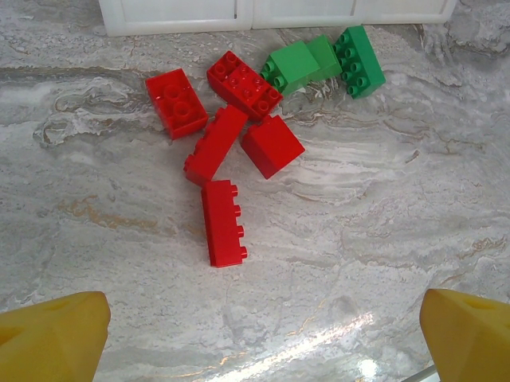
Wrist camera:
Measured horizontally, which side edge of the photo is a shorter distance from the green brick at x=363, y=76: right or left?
right

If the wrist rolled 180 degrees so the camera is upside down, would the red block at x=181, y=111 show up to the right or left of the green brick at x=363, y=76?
right

